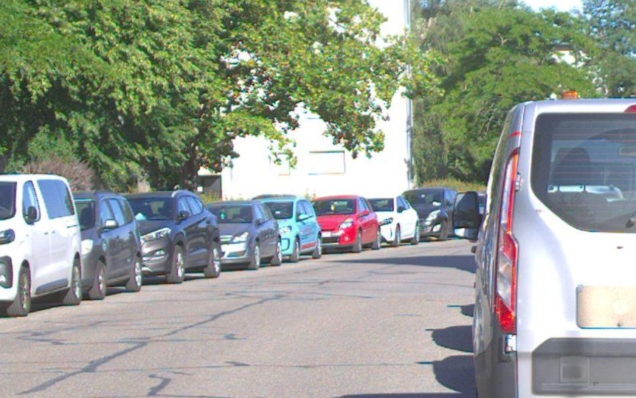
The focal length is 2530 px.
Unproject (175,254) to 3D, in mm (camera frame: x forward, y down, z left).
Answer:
(43963, 950, 2460)

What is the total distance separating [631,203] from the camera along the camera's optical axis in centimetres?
1203

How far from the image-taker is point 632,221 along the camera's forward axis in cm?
1192

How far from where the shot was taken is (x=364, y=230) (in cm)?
6348

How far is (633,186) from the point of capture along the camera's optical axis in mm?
12000

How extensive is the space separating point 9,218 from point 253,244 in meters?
18.5

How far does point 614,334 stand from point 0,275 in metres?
21.3

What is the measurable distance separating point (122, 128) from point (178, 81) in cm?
212

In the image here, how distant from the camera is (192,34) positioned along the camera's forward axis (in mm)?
73112

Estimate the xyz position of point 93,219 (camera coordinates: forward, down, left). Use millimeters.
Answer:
(36132, 290, 3186)

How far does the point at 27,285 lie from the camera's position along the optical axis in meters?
32.7

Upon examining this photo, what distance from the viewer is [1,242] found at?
32.8 m

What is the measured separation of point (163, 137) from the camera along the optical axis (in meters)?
77.3

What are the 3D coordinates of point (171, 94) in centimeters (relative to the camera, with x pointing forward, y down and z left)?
(7141, -289, 411)

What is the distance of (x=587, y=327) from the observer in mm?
11998
